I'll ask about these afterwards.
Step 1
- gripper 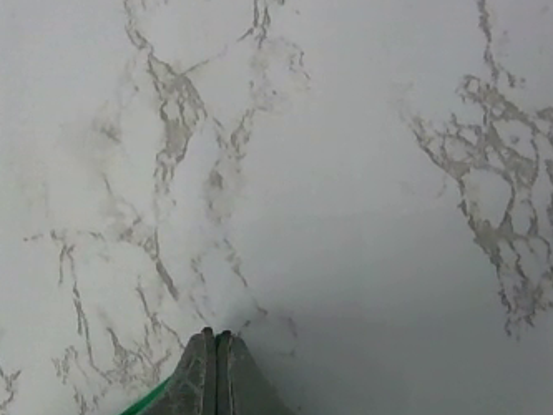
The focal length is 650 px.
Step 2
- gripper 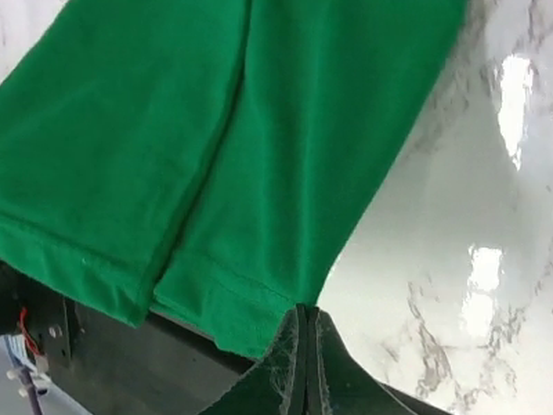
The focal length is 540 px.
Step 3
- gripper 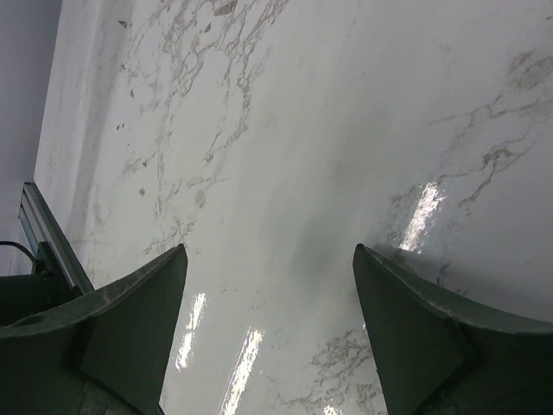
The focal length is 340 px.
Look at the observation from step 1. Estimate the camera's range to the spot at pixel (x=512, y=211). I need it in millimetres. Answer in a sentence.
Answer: Relative to the camera, the spot at pixel (x=512, y=211) sits at a depth of 135 millimetres.
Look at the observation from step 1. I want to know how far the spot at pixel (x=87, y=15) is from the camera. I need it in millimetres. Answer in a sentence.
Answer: The z-distance from the camera to the spot at pixel (x=87, y=15) is 183 millimetres.
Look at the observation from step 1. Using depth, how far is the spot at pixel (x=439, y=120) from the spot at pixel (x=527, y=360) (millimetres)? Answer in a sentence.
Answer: A string stretched from the spot at pixel (x=439, y=120) to the spot at pixel (x=527, y=360) would measure 53 millimetres.
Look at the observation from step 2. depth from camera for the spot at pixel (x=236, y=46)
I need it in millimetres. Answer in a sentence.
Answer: The range from the camera to the spot at pixel (x=236, y=46) is 249 millimetres.
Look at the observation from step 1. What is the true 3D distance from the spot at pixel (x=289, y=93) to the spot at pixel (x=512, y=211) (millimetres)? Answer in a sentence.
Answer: A string stretched from the spot at pixel (x=289, y=93) to the spot at pixel (x=512, y=211) would measure 57 millimetres.
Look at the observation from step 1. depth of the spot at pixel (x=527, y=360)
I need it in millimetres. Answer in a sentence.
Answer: The distance between the lens and the spot at pixel (x=527, y=360) is 130 millimetres.
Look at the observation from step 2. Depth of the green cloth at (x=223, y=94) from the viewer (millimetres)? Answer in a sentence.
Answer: The distance between the lens and the green cloth at (x=223, y=94) is 251 millimetres.
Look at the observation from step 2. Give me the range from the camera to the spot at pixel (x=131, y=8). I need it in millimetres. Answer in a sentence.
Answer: The spot at pixel (x=131, y=8) has a depth from the camera of 285 millimetres.
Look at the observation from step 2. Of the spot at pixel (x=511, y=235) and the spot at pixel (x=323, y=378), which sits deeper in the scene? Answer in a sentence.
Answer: Comparing the spot at pixel (x=511, y=235) with the spot at pixel (x=323, y=378), the object at greater depth is the spot at pixel (x=511, y=235).
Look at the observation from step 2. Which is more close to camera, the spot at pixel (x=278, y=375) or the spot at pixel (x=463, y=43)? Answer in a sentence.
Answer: Comparing the spot at pixel (x=278, y=375) with the spot at pixel (x=463, y=43), the nearer to the camera is the spot at pixel (x=278, y=375).
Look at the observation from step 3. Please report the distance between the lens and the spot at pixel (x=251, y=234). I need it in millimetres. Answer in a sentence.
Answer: The spot at pixel (x=251, y=234) appears at a camera distance of 204 millimetres.
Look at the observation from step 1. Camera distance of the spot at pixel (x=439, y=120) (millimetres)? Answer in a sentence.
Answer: In camera coordinates, the spot at pixel (x=439, y=120) has a depth of 143 millimetres.
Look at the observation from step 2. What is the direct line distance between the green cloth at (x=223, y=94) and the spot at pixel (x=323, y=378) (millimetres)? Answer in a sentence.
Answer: The actual distance between the green cloth at (x=223, y=94) and the spot at pixel (x=323, y=378) is close to 181 millimetres.
